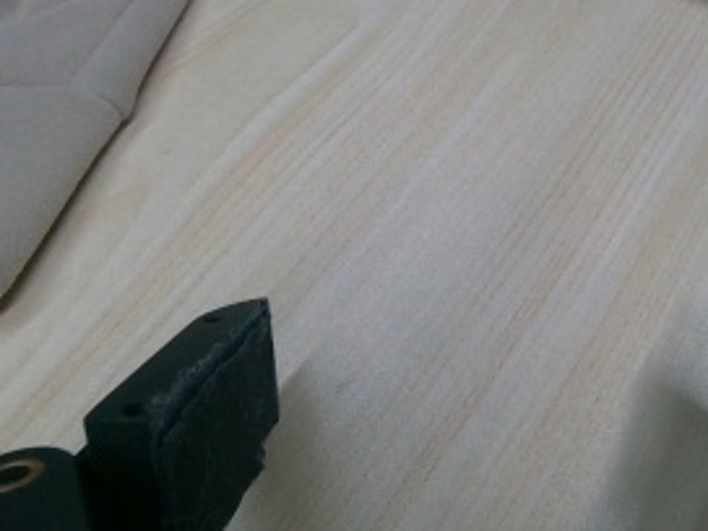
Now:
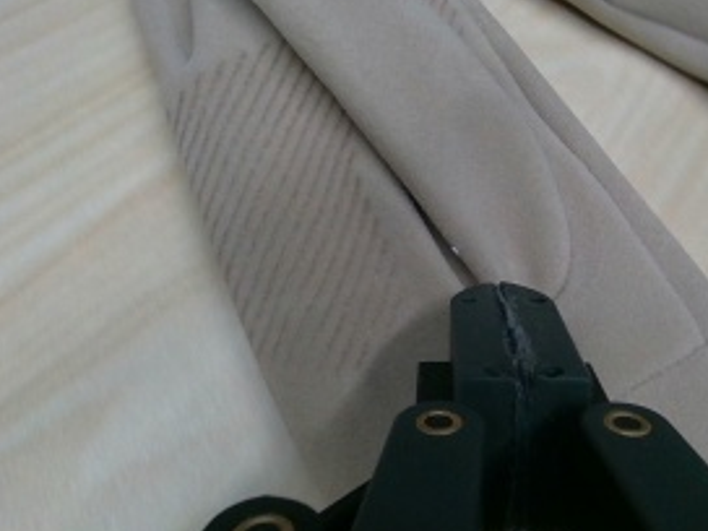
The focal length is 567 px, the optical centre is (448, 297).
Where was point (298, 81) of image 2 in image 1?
out of view
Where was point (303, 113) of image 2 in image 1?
out of view
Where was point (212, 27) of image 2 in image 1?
out of view
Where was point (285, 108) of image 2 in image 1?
out of view
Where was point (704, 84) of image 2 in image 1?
out of view
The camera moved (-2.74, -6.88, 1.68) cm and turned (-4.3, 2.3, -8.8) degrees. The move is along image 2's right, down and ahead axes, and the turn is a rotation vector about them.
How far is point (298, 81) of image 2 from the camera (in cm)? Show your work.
In image 1: out of view, so can't triangulate
Depth ~ 12.8 cm
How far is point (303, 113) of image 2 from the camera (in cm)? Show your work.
In image 1: out of view, so can't triangulate
Depth ~ 12.3 cm
